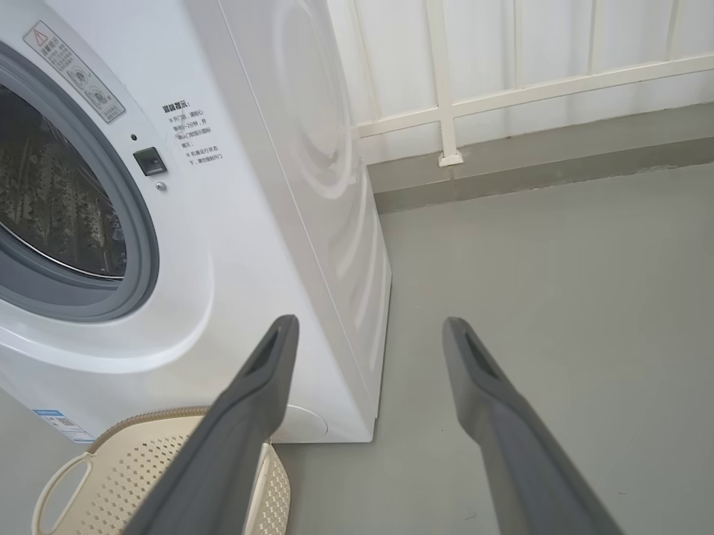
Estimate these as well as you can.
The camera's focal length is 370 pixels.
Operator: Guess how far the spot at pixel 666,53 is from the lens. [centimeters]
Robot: Somewhere near 85.9 cm.
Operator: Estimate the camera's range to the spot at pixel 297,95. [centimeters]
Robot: Estimated at 38.3 cm.
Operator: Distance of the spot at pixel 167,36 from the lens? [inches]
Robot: The depth is 9.1 in.
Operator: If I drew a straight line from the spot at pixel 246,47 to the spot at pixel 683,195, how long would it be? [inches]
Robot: Around 38.0 in, point to point.
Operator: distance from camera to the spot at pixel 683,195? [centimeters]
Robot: It's roughly 78.6 cm from the lens.
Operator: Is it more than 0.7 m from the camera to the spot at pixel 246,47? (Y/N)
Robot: N
